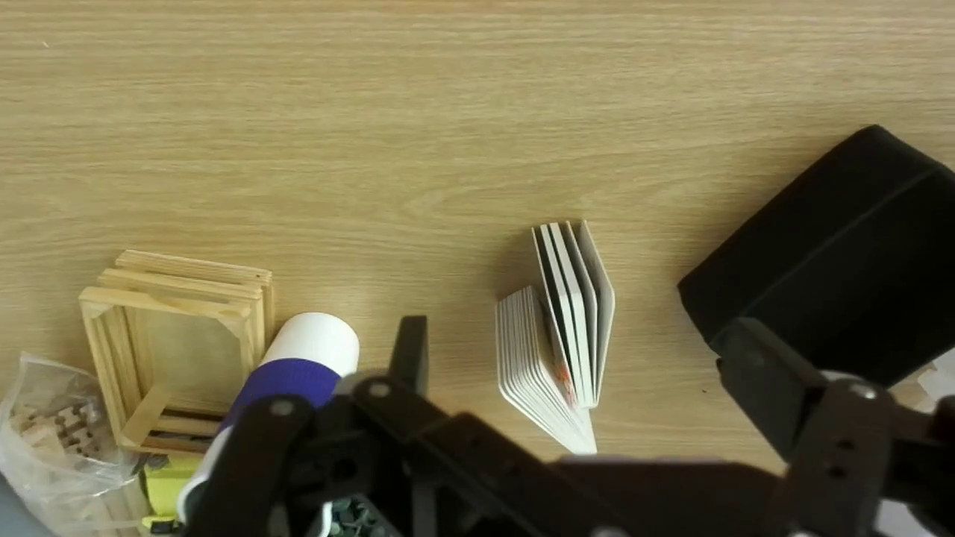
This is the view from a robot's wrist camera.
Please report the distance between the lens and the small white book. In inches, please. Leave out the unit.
13.5
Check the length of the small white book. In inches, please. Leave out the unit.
5.8
